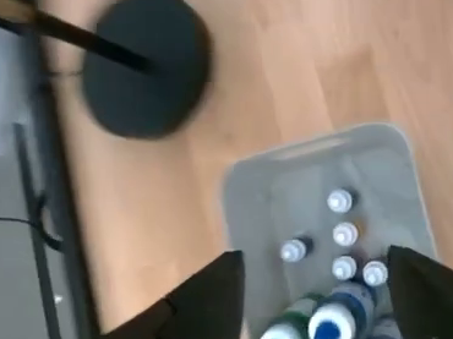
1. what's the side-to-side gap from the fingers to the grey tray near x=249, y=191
Left by 3.2 cm.
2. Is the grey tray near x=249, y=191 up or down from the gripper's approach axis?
Down.
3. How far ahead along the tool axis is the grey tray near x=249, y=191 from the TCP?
19.4 cm.
